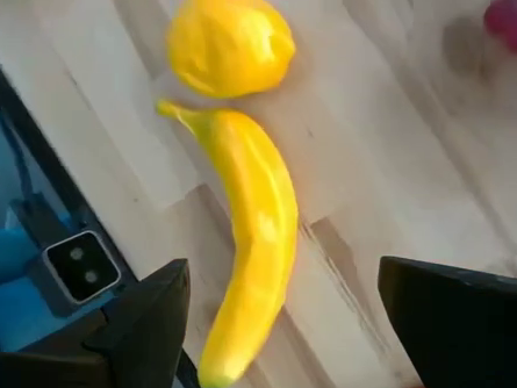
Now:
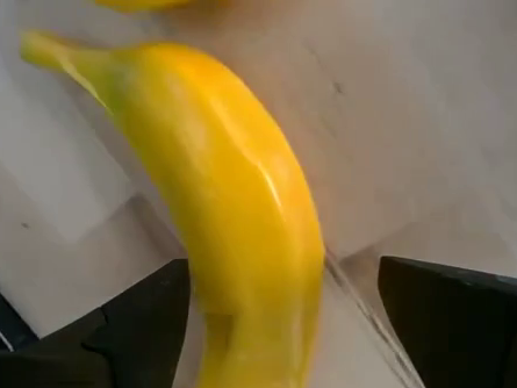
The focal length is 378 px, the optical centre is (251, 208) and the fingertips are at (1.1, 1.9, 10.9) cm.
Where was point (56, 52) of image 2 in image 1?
[174, 110]
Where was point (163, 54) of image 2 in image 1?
[228, 115]
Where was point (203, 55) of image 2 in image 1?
[245, 116]
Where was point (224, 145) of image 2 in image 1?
[254, 166]
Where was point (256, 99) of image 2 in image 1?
[269, 138]
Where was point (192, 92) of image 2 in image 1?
[239, 131]
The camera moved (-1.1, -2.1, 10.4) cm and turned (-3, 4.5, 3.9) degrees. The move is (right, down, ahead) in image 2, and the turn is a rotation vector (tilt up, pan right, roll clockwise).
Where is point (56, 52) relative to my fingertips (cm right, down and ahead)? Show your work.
Match in image 1: (174, 110)
Lens distortion: small
With the camera's turn undone = (174, 110) rotated by (3, -4.5, -3.9) degrees = (134, 93)
Shift in x = 134 - 56 = 78 px
Pixels from centre = 134 - 251 = -117 px
Depth = (focal length · move right - pixels from centre · move ahead) / shift = (378 · (-1.1) - (-117) · 10.4) / 78 = (-415.8 - (-1216.8)) / 78 = 801 / 78 = 10.3 cm
Right of the camera = (x - centre x) · depth / focal length = (56 - 251) · 10.3 / 378 = -5.3 cm
Down from the camera = (y - centre y) · depth / focal length = (52 - 208) · 10.3 / 378 = -4.3 cm
From the fingertips = (right, down, depth) - fingertips = (-5.3, -4.3, 10.3) - (1.1, 1.9, 10.9) = (-6.4, -6.2, -0.6) cm
Would closing now pinch that exact spot? no
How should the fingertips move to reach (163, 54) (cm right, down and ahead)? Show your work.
Match in image 1: (228, 115)
Lens distortion: small
With the camera's turn undone = (228, 115) rotated by (3, -4.5, -3.9) degrees = (190, 96)
Shift in y = 96 - 54 = 42 px
Pixels from centre = 96 - 208 = -112 px
Depth = (focal length · move down - pixels from centre · move ahead) / shift = (378 · (-2.1) - (-112) · 10.4) / 42 = (-793.8 - (-1164.8)) / 42 = 371 / 42 = 8.8 cm
Right of the camera = (x - centre x) · depth / focal length = (163 - 251) · 8.8 / 378 = -2.0 cm
Down from the camera = (y - centre y) · depth / focal length = (54 - 208) · 8.8 / 378 = -3.6 cm
From the fingertips = (right, down, depth) - fingertips = (-2.0, -3.6, 8.8) - (1.1, 1.9, 10.9) = (-3.1, -5.5, -2.1) cm
Would closing now pinch that exact spot? no
